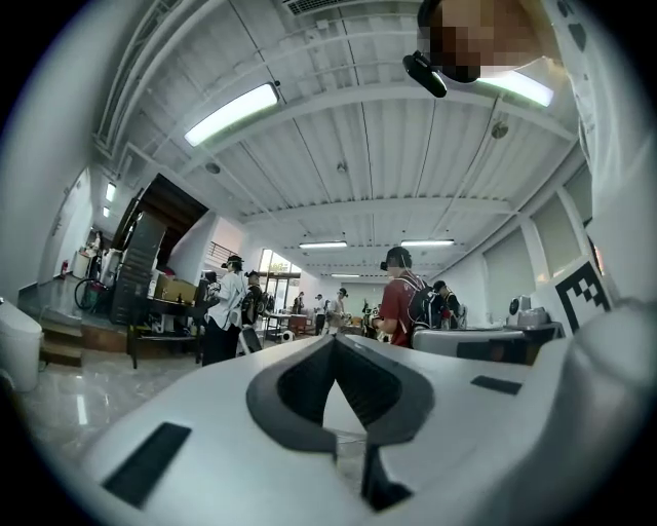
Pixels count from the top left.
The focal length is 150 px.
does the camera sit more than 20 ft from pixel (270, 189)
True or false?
false
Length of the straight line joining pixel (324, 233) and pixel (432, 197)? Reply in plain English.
In the real scene, pixel (324, 233) and pixel (432, 197) are separated by 7.9 ft, point to point.
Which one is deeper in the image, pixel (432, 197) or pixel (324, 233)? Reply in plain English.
Measured from the camera, the farther of pixel (324, 233) and pixel (432, 197) is pixel (324, 233).
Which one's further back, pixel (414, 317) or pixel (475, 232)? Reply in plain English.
Comparing pixel (475, 232) and pixel (414, 317), the more distant object is pixel (475, 232).
